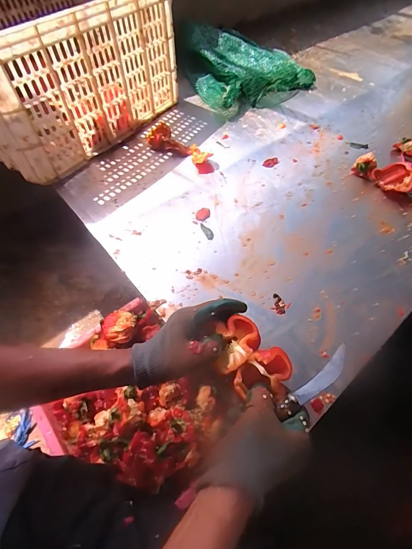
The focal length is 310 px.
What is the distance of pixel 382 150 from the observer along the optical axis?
76.7 centimetres

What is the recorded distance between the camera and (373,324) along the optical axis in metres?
0.506

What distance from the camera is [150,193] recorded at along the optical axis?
2.309ft

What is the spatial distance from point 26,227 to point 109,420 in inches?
33.36

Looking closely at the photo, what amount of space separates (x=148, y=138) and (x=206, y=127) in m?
0.170

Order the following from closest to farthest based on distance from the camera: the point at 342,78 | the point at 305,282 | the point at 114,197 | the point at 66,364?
the point at 66,364 < the point at 305,282 < the point at 114,197 < the point at 342,78

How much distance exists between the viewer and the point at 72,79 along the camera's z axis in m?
0.633

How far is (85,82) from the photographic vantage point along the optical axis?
2.170 ft

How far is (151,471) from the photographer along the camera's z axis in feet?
1.710

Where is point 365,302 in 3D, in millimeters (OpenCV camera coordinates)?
(283, 49, 531)

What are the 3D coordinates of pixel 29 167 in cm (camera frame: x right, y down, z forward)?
(-37.9, -23.1, 66.5)

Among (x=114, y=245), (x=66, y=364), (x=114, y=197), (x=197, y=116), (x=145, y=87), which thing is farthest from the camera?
(x=197, y=116)

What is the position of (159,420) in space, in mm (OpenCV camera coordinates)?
(-83, 263, 568)

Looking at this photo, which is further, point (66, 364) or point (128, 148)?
point (128, 148)

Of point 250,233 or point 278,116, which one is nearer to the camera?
point 250,233

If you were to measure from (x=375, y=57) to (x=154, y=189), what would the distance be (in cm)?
103.6

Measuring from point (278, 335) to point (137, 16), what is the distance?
74.8cm

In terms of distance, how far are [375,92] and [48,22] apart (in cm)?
90.2

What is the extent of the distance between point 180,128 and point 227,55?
1.024 feet

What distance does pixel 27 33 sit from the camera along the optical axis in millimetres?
524

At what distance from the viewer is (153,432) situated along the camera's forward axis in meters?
0.551

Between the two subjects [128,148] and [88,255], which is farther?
[88,255]

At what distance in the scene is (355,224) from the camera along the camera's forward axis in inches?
24.60
